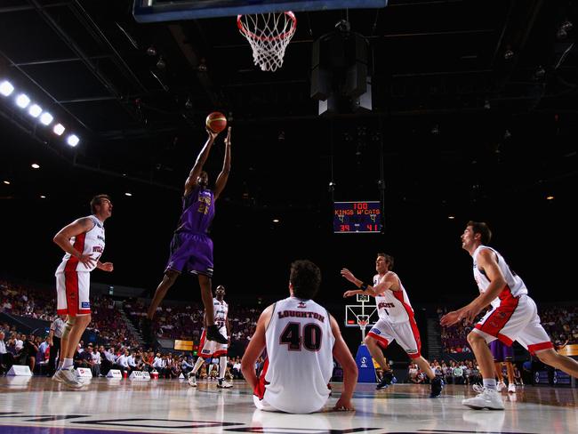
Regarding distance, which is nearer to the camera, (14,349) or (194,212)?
(194,212)

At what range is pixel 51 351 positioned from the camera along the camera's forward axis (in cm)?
1313

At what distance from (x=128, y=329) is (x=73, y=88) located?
15.5m

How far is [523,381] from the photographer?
62.7 ft

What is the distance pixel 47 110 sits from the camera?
14492 mm

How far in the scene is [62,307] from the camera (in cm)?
605

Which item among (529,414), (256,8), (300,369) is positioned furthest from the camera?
(256,8)

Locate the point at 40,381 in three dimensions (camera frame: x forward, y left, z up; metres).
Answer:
(8.59, 4.09, -2.71)

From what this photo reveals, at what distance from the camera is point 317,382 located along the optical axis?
342cm

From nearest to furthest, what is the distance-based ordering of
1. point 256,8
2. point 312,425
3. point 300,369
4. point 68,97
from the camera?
point 312,425
point 300,369
point 256,8
point 68,97

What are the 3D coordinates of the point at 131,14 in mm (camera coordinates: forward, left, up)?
(11047, 3336, 4276)

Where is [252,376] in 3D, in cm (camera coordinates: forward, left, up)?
(361, 25, -110)

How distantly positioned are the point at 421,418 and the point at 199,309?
28223 millimetres

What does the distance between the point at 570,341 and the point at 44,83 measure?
69.1 ft

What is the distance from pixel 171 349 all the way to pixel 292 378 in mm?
24513

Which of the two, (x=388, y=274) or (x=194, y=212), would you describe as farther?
(x=388, y=274)

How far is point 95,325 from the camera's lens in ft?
77.0

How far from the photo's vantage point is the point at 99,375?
662 inches

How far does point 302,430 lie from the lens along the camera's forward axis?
248cm

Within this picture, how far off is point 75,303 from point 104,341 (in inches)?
653

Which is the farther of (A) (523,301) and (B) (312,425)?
(A) (523,301)

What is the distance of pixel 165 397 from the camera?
211 inches

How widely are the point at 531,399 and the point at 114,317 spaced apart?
75.1 ft
